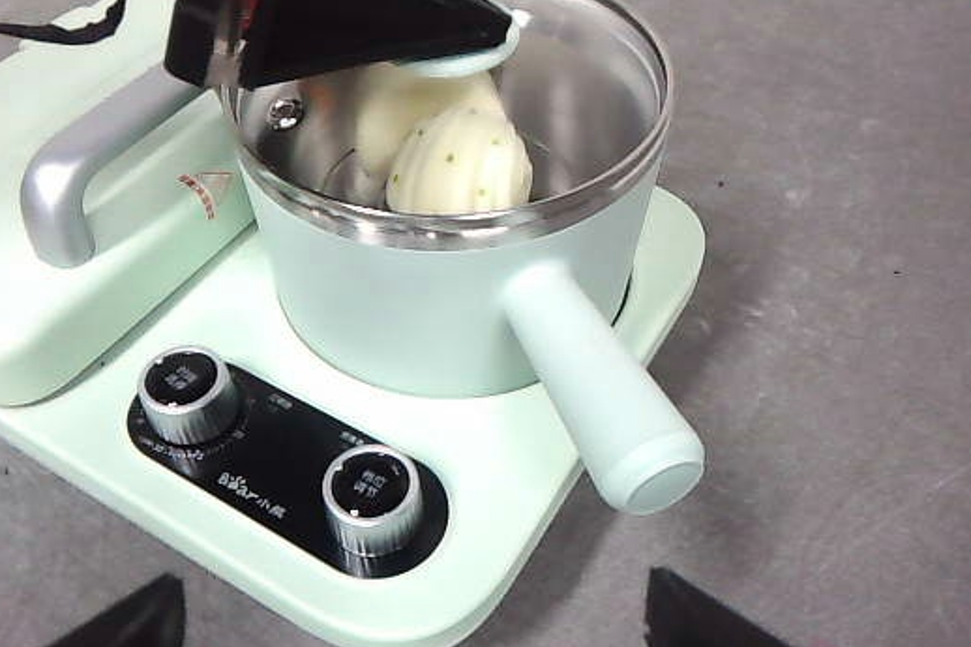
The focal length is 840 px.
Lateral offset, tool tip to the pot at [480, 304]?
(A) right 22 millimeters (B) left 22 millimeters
(A)
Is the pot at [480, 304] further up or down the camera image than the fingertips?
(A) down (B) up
(B)
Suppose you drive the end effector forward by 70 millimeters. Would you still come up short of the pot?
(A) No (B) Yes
(B)
